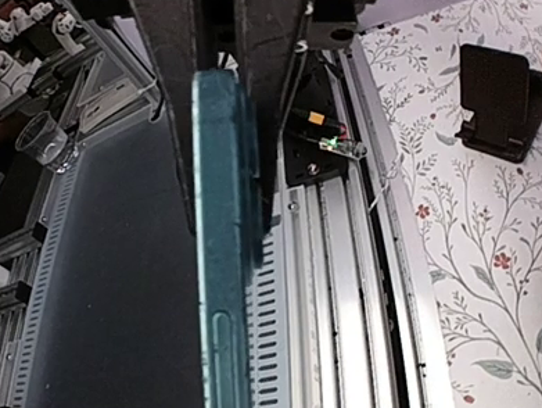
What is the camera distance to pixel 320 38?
15.8 cm

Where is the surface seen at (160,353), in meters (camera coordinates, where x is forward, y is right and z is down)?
(0.471, -0.116, 0.156)

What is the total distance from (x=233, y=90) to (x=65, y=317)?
0.58 meters

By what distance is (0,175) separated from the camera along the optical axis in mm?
2920

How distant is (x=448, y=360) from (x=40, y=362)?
0.49m

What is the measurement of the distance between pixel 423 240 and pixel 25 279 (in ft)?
1.93

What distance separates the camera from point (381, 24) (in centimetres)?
69.0

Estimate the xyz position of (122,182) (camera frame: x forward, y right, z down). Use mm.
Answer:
(683, -221, -34)

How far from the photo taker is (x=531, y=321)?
0.33 m

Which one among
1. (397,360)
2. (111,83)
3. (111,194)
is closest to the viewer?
(397,360)

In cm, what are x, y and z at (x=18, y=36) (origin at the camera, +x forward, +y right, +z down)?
(107.0, -64.9, -45.5)

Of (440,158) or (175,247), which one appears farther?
(175,247)

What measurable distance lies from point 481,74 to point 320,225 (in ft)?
0.71

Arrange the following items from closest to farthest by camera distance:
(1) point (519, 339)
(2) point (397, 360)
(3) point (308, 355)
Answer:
(1) point (519, 339)
(2) point (397, 360)
(3) point (308, 355)

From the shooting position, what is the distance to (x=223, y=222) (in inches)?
2.98

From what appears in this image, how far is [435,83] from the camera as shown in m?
0.52

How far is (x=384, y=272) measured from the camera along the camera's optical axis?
16.51 inches

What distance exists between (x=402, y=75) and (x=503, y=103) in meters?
0.18

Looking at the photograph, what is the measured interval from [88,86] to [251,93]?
970 millimetres

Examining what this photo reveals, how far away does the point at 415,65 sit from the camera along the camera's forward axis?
554mm

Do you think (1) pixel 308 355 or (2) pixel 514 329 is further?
(1) pixel 308 355

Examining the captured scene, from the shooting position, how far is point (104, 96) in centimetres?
88.1
